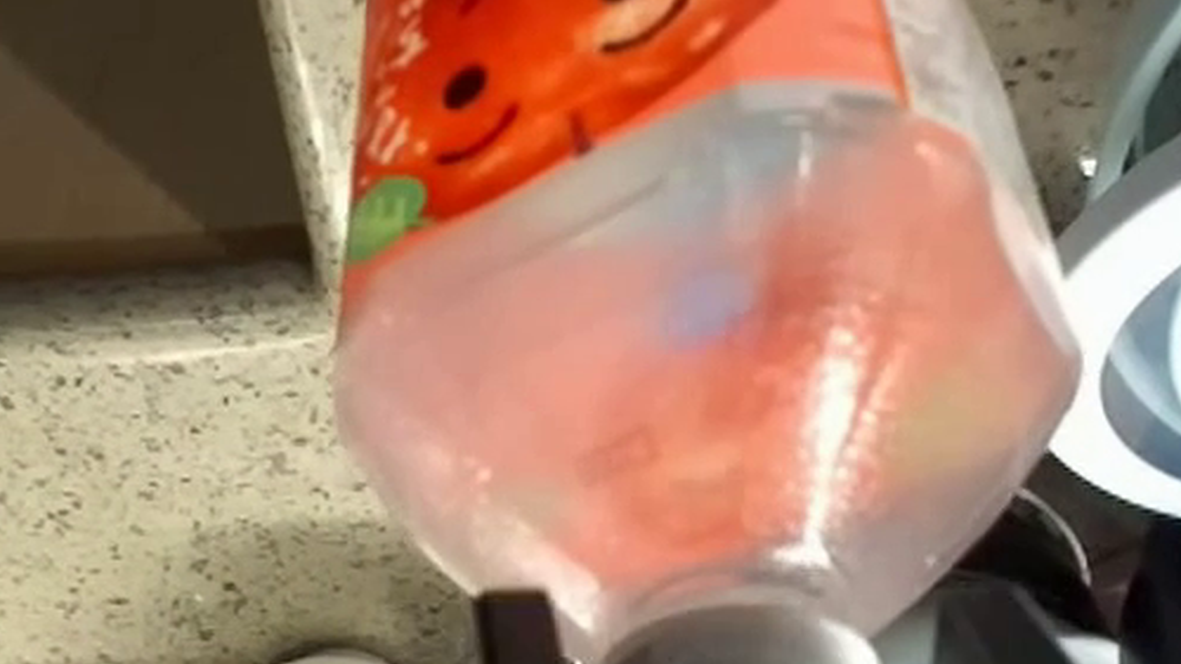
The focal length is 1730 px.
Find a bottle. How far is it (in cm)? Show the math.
Location: (709, 374)
Edge pixels: (343, 311), (1059, 311)
Apparent span = 1059 − 343 = 716 px
Physical span ≈ 8.7 cm
Depth = focal length × physical span / apparent span = 1730 × 8.7 / 716 = 21.0 cm
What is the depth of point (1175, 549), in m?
0.495
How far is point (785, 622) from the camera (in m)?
0.189
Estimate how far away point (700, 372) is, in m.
0.195
